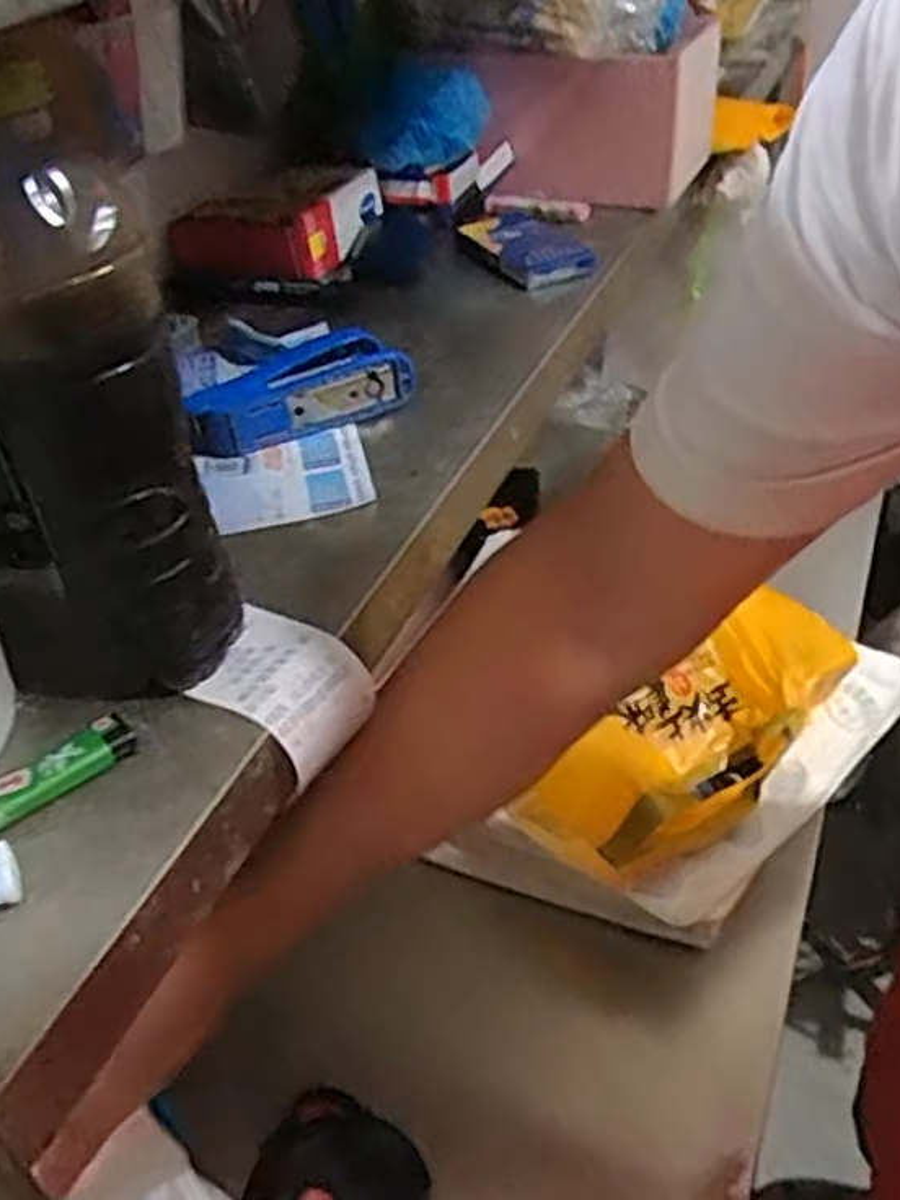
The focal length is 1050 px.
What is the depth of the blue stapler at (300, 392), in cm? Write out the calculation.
Edge pixels: (188, 422), (412, 361)
Real span: about 12.7 cm
Apparent span = sqrt((412 - 188)^2 + (422 - 361)^2) = 232 px
Distance from the camera = focal length * real span / apparent span = 1050 * 12.7 / 232 = 57.5 cm
